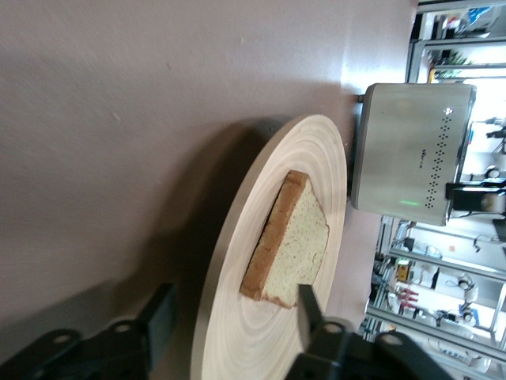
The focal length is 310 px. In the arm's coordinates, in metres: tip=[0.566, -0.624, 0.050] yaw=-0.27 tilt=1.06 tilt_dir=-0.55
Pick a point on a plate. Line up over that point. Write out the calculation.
Plate: at (236, 317)
Going straight down, the gripper lands at: (218, 302)
Offset right in the image ≈ 0.045 m
Offset up in the image ≈ -0.052 m
Image right, in the arm's axes = (cos(yaw), sin(yaw)) = (cos(-0.27), sin(-0.27)) = (0.964, -0.267)
Image up, in the arm's axes = (-sin(yaw), cos(yaw)) = (0.267, 0.964)
Move = offset right · image right + offset up · image up = 0.045 · (0.964, -0.267) + (-0.052) · (0.267, 0.964) = (0.029, -0.062) m
New position = tip + move = (0.566, -0.624) + (0.029, -0.062) = (0.595, -0.686) m
Distance to move = √(0.029² + (-0.062)²) = 0.068 m
Lined up before moving (within 0.02 m)? 0.068 ≥ 0.02, so no
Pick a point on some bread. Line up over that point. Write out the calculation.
Bread: at (288, 241)
Going straight down, the gripper lands at: (218, 302)
Offset right in the image ≈ 0.095 m
Offset up in the image ≈ -0.006 m, after correcting for the viewing angle (in raw pixels, the point is above the landing spot)
Image right, in the arm's axes = (cos(yaw), sin(yaw)) = (cos(-0.27), sin(-0.27)) = (0.964, -0.267)
Image up, in the arm's axes = (-sin(yaw), cos(yaw)) = (0.267, 0.964)
Move = offset right · image right + offset up · image up = 0.095 · (0.964, -0.267) + (-0.006) · (0.267, 0.964) = (0.090, -0.031) m
New position = tip + move = (0.566, -0.624) + (0.090, -0.031) = (0.656, -0.655) m
Distance to move = √(0.090² + (-0.031)²) = 0.095 m
Lined up before moving (within 0.02 m)? 0.095 ≥ 0.02, so no
